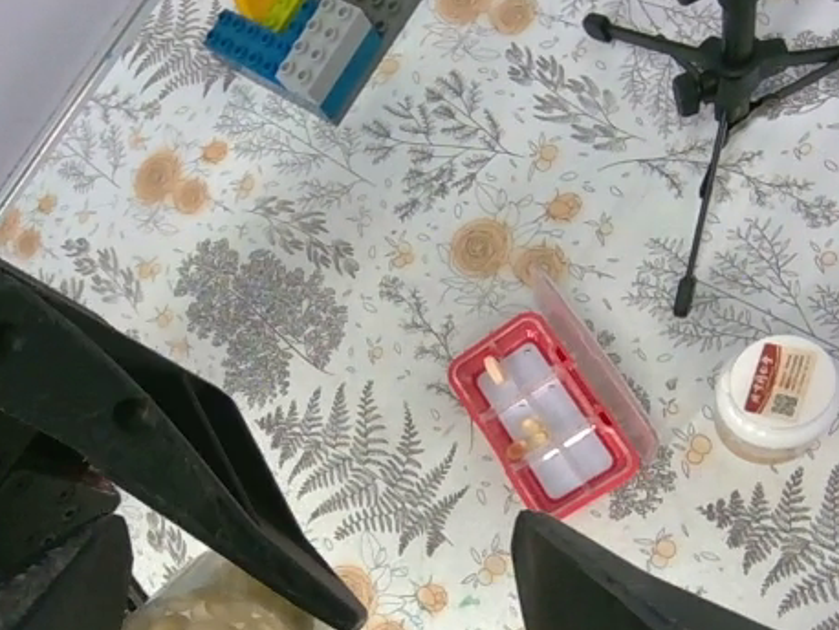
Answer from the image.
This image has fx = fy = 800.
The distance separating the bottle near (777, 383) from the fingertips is 10 inches.
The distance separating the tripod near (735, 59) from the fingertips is 14 inches.
